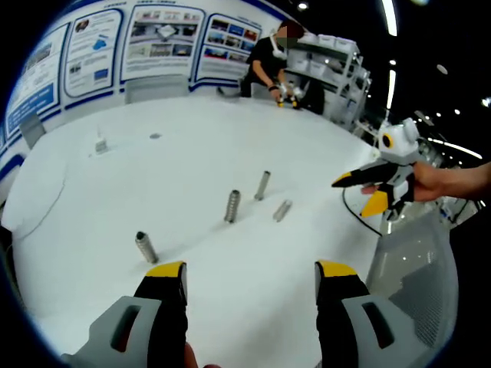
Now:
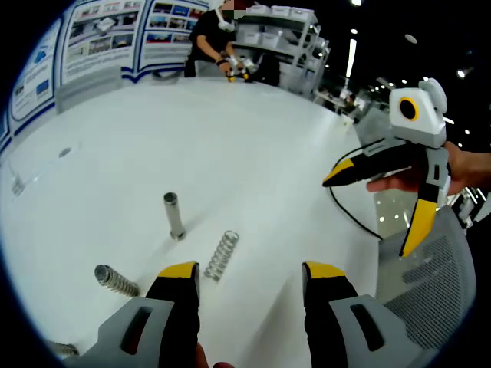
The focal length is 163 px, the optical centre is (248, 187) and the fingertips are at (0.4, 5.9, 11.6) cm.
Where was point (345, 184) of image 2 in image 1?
[344, 186]
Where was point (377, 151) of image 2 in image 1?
[368, 167]
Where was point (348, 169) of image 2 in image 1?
[347, 177]
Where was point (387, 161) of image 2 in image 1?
[374, 174]
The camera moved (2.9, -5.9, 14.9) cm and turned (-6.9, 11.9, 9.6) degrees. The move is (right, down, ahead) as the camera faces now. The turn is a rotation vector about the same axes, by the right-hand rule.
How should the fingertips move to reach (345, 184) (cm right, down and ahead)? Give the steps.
In image 1: (344, 186)
Lens distortion: too large to triangulate
Depth ≈ 17.5 cm
Right of the camera ≈ 11.9 cm
Down from the camera ≈ -0.4 cm
Offset = (right, down, depth) - fingertips = (11.9, -0.4, 17.5) - (0.4, 5.9, 11.6) = (11.5, -6.3, 5.9) cm
Between the fingers? no
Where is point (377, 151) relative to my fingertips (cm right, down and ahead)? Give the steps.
In image 1: (368, 167)
Lens distortion: too large to triangulate
Depth ≈ 15.1 cm
Right of the camera ≈ 15.8 cm
Down from the camera ≈ -4.5 cm
Offset = (right, down, depth) - fingertips = (15.8, -4.5, 15.1) - (0.4, 5.9, 11.6) = (15.4, -10.4, 3.5) cm
Between the fingers? no
